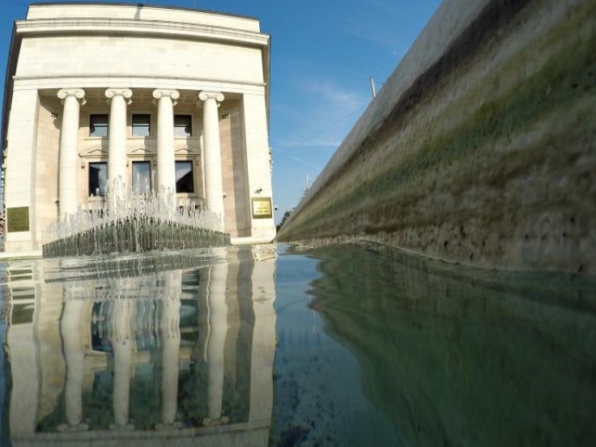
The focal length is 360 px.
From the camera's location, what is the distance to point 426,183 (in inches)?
78.3

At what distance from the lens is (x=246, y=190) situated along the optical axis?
2276 centimetres

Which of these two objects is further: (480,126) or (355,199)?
(355,199)

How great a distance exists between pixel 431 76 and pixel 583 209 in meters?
1.43

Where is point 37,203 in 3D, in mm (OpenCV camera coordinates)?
(-14185, -1076, 20233)

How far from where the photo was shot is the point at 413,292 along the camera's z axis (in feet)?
3.91

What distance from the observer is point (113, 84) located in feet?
71.2

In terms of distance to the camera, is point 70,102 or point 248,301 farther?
point 70,102

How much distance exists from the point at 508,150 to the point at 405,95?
4.52 feet

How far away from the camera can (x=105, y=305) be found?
4.18ft

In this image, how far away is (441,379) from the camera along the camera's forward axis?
637 millimetres

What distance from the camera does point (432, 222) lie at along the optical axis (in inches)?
72.0

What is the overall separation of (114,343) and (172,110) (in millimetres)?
25225

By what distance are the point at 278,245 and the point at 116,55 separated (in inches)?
851

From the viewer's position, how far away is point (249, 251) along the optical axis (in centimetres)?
452

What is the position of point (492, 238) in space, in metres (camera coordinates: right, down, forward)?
(0.74, 0.06, 1.36)

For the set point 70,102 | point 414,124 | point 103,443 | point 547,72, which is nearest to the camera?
point 103,443

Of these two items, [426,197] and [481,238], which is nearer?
[481,238]

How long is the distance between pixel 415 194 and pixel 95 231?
23.1 feet

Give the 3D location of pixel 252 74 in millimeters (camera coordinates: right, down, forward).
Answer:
(-3022, -9936, 24372)

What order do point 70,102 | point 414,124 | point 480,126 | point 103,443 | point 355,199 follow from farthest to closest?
point 70,102 → point 355,199 → point 414,124 → point 480,126 → point 103,443

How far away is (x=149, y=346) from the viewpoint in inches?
32.9

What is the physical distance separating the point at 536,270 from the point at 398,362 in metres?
0.72
